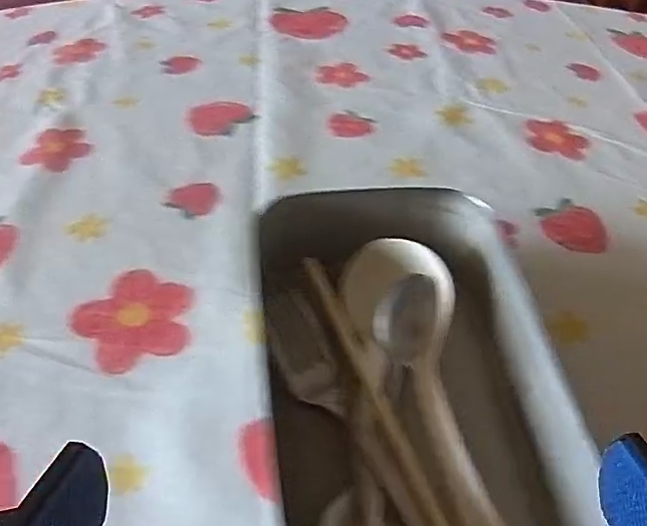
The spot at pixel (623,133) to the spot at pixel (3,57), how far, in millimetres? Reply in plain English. Taking depth into account, the spot at pixel (623,133) and the spot at pixel (3,57) are 591 millimetres apart.
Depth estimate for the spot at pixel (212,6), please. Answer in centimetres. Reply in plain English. Along the camera's viewing axis, the spot at pixel (212,6) is 61 centimetres out.
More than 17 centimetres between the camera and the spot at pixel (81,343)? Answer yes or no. yes
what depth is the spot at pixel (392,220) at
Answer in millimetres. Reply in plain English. Measured from the camera, the spot at pixel (392,220) is 324 millimetres away.
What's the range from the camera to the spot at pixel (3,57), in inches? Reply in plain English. The camera sees the spot at pixel (3,57) at a depth of 21 inches.
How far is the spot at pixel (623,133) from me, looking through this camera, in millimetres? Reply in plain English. The distance from the camera to the spot at pixel (623,133) is 475 millimetres.
